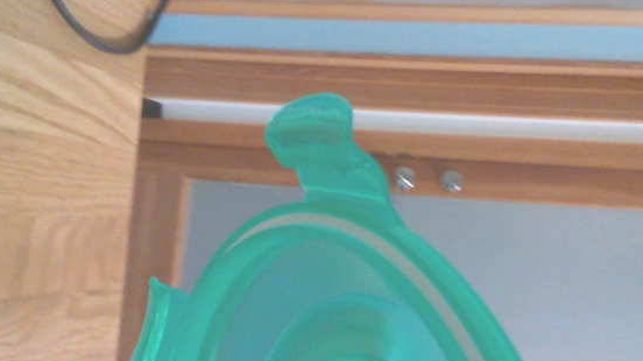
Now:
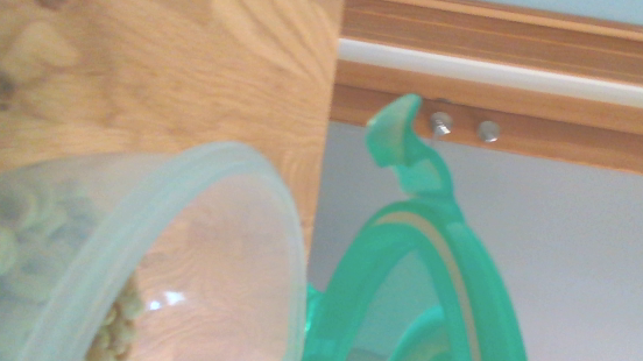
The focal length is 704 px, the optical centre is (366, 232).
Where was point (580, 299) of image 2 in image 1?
[562, 342]
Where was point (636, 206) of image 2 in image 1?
[606, 240]
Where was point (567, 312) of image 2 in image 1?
[550, 357]
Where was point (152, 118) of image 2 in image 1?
out of view
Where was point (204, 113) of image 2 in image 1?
out of view
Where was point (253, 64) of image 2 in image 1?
out of view
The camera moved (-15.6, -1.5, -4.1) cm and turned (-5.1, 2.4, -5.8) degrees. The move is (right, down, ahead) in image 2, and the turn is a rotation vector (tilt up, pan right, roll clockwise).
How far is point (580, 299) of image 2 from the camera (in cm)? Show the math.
Match in image 1: (562, 342)
Lens distortion: small
Corrected for the turn = (562, 342) rotated by (5.1, -2.4, 5.8) degrees = (520, 295)
Parallax in x = 520 − 580 = -60 px
Pixels from centre = 520 − 366 = 154 px
Depth = (focal length × move right − pixels from centre × move ahead) ÷ parallax = (704 × (-15.6) − 154 × (-4.1)) ÷ (-60) = (-10982.4 − (-631.4)) ÷ (-60) = -10351 ÷ (-60) = 172.5 cm
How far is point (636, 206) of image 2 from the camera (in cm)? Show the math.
Match in image 1: (606, 240)
Lens distortion: small
Corrected for the turn = (606, 240) rotated by (5.1, -2.4, 5.8) degrees = (575, 200)
Parallax in x = 575 − 636 = -61 px
Pixels from centre = 575 − 366 = 209 px
Depth = (focal length × move right − pixels from centre × move ahead) ÷ parallax = (704 × (-15.6) − 209 × (-4.1)) ÷ (-61) = (-10982.4 − (-856.9)) ÷ (-61) = -10125.5 ÷ (-61) = 166.0 cm
